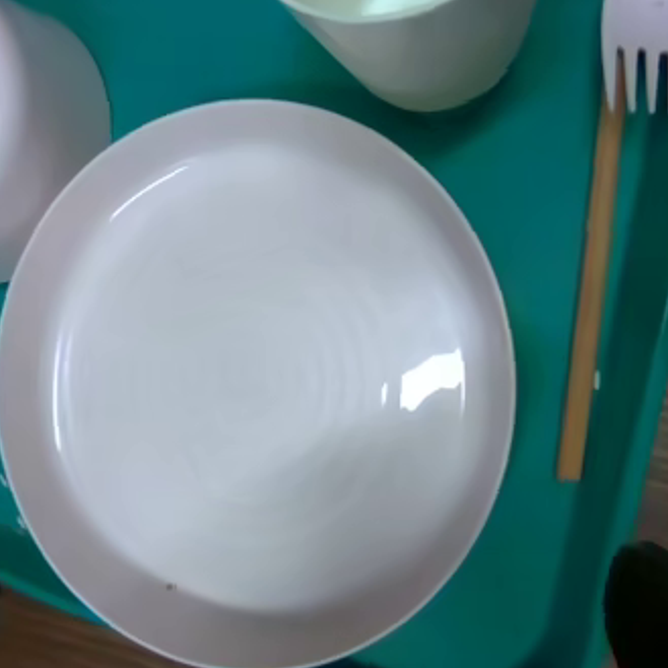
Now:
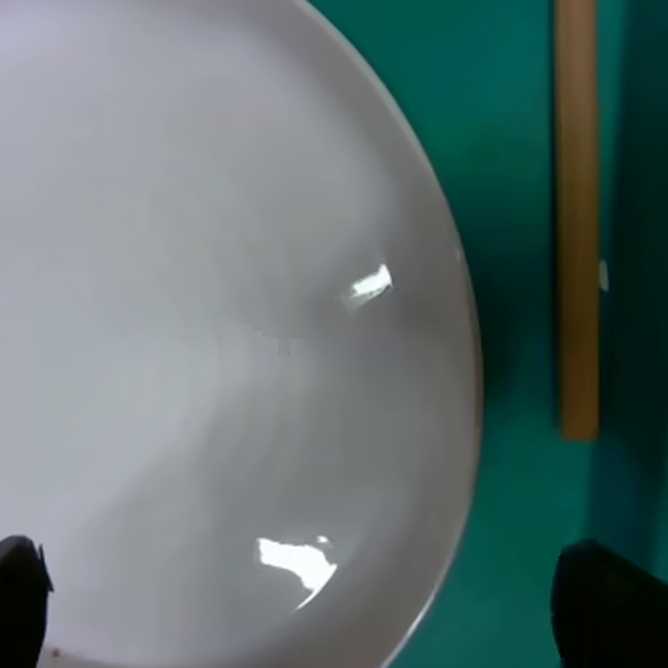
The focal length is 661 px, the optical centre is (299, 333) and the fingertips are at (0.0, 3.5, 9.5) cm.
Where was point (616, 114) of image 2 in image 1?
[616, 284]
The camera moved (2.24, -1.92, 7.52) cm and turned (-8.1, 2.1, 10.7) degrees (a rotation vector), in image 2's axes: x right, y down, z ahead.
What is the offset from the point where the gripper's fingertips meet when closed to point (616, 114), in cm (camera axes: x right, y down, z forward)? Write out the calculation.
Same point in image 1: (616, 284)
Lens distortion: small
Without the rotation = (616, 284) rotated by (8.1, -2.1, -10.7) degrees = (571, 134)
Disparity in x = 571 - 616 = -45 px
Pixels from centre = 571 - 299 = 272 px
Depth = (focal length * move right - pixels from centre * move ahead) / disparity = (661 * 2.24 - 272 * 7.52) / (-45) = (1480.64 - 2045.44) / (-45) = -564.8 / (-45) = 12.6 cm
Right of the camera = (x - centre x) * depth / focal length = (616 - 299) * 12.6 / 661 = 6.0 cm
Down from the camera = (y - centre y) * depth / focal length = (114 - 333) * 12.6 / 661 = -4.2 cm
From the fingertips = (right, down, depth) - fingertips = (6.0, -4.2, 12.6) - (0.0, 3.5, 9.5) = (6.0, -7.7, 3.1) cm
Would closing now pinch that exact spot? no
